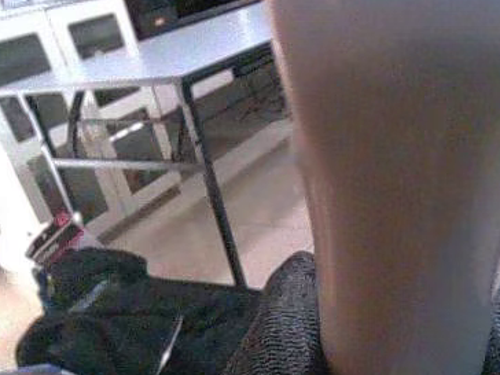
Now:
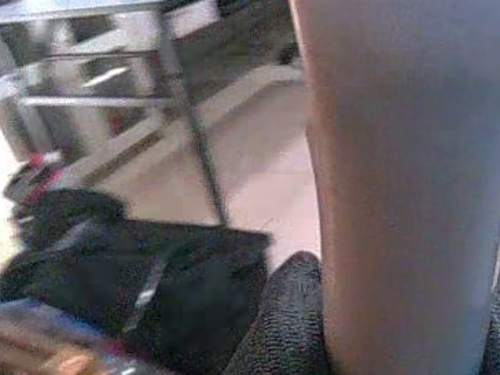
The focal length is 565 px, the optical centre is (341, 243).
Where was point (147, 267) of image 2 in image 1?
[166, 328]
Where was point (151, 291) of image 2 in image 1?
[168, 353]
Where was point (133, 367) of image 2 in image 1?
out of view
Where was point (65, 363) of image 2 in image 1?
out of view
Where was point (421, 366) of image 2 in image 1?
on the gripper
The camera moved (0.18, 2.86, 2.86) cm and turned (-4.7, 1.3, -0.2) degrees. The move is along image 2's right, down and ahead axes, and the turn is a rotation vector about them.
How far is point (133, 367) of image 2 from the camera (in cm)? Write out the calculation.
Same point in image 1: out of view, so can't triangulate
Depth ≈ 86.3 cm
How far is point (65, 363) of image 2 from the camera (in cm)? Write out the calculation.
Same point in image 1: out of view, so can't triangulate
Depth ≈ 57.3 cm
